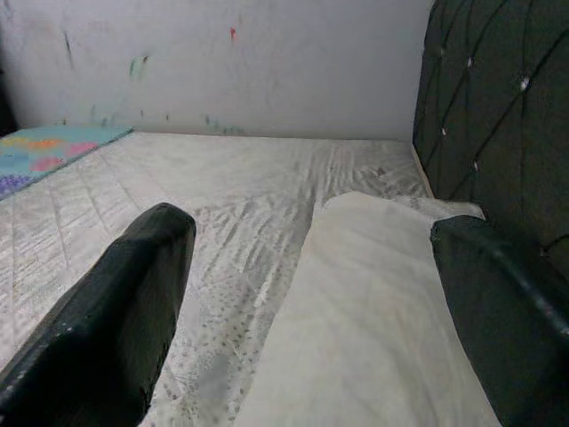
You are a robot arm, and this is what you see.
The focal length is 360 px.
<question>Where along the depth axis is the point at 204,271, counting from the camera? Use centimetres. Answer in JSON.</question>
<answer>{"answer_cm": 74.1}</answer>
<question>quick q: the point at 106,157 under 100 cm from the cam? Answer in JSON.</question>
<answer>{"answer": false}</answer>
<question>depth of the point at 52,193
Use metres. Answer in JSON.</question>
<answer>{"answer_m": 1.090}</answer>
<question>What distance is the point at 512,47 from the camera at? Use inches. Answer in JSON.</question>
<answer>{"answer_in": 22.6}</answer>
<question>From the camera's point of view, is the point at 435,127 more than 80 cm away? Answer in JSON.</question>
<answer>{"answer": true}</answer>
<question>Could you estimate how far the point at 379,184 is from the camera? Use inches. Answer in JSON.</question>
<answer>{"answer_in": 41.8}</answer>
